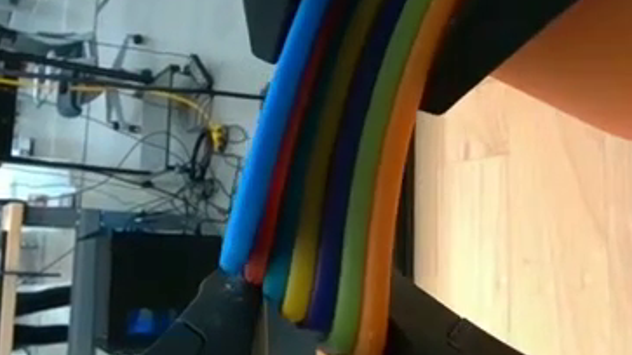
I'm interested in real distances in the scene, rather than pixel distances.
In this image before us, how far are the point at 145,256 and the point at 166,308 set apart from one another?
23.2cm

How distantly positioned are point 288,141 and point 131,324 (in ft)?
7.397

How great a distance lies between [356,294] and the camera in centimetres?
7.7

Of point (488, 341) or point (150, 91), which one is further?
point (150, 91)

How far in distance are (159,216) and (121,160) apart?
0.932 metres

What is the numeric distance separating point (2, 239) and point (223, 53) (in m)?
1.251

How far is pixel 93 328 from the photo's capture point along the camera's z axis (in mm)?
2121

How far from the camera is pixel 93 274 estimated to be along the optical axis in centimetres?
211.1

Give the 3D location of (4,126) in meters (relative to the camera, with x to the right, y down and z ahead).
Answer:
(-1.403, -0.232, 2.397)

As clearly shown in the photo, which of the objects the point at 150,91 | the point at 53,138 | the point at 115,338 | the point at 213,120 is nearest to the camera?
the point at 115,338

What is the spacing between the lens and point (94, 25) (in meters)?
4.276

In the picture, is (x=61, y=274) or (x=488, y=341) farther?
(x=61, y=274)

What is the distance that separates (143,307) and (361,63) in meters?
2.265

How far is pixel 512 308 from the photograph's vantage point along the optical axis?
10.95 inches

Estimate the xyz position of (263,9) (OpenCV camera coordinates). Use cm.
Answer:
(-0.8, -2.5, 8.5)

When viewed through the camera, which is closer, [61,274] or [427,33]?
[427,33]

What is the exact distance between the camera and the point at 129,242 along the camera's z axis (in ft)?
7.047

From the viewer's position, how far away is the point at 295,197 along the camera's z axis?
7.9 cm

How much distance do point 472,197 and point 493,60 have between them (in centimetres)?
23.6

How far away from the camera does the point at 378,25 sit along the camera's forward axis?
0.075 m

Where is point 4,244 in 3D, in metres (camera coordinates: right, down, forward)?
(-1.216, 0.262, 2.077)

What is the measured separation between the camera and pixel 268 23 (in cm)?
8.6

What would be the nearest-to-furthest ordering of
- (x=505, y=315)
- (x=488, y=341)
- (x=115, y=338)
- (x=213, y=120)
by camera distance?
(x=488, y=341), (x=505, y=315), (x=115, y=338), (x=213, y=120)
